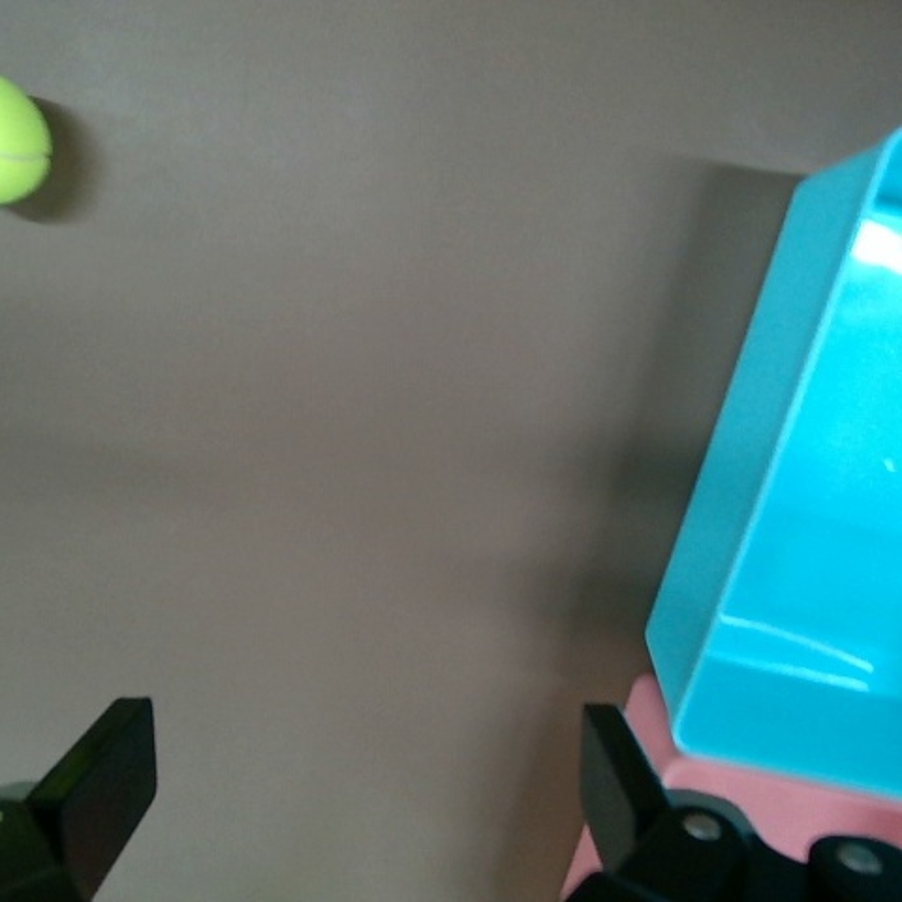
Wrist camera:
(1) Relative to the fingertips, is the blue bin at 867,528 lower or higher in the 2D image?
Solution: higher
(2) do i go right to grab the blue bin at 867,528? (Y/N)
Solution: Y
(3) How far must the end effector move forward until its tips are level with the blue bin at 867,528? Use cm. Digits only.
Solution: 29.0
